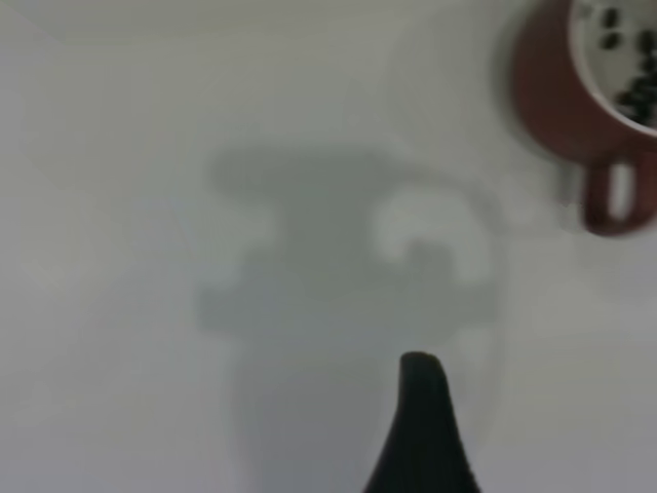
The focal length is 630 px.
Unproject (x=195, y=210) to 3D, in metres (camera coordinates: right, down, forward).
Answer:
(-0.077, -0.024, 0.349)

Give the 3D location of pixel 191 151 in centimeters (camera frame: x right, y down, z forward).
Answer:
(-7.9, -5.7, 34.8)

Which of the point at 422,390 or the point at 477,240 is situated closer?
the point at 422,390

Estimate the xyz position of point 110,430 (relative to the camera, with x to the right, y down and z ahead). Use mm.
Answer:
(-126, 99, 354)

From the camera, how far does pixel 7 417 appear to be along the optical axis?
0.354m

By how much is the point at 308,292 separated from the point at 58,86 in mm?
177

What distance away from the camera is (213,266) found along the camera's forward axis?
350 millimetres

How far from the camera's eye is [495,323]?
0.351 m

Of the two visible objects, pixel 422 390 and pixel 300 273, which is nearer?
pixel 422 390

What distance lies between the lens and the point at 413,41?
13.64 inches

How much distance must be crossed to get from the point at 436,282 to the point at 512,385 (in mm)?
71

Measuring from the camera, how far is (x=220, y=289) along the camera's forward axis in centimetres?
35.0

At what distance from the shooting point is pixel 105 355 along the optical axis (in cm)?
35.2

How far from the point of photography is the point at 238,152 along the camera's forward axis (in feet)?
1.141

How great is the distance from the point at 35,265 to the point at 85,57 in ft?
0.386

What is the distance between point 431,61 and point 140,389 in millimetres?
243

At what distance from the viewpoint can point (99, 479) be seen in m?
0.355

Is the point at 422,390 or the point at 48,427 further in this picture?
the point at 48,427

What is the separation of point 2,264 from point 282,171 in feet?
0.533

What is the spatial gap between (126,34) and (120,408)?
0.206 meters

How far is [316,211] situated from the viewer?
349mm
